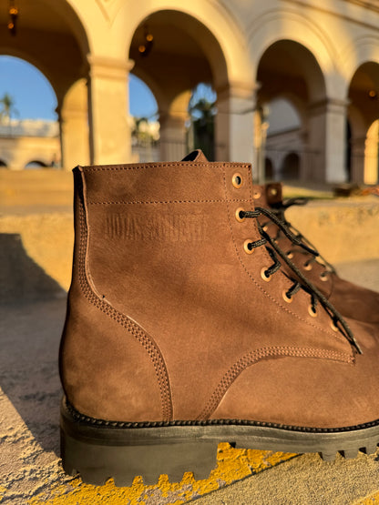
Please tell me the depth of the black shoelace at pixel (294, 268) as seen from the camera. Round it.
~13 inches
Next: overall length of the boot heel at pixel (132, 454). Round it.
~3 inches
Need depth of the boot heel at pixel (132, 454) from the camera. Round it.
~11 inches
